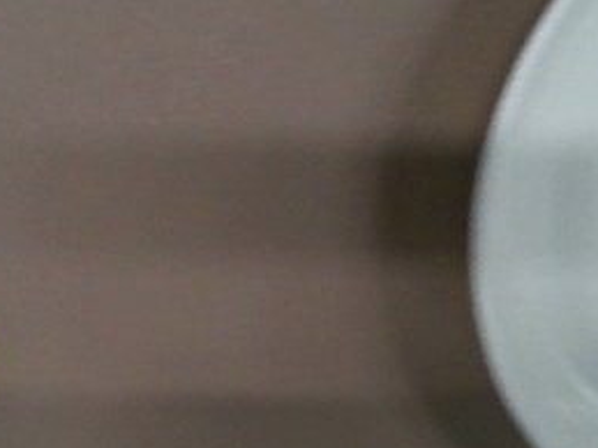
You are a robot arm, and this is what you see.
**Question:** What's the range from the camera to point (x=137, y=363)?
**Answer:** I'd say 244 mm.

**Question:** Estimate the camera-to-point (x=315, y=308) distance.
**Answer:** I'd say 247 mm.

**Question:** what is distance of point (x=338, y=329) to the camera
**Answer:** Depth: 249 mm.

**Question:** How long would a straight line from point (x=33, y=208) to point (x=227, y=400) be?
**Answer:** ~76 mm

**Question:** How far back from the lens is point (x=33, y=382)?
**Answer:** Point (x=33, y=382) sits about 241 mm away.

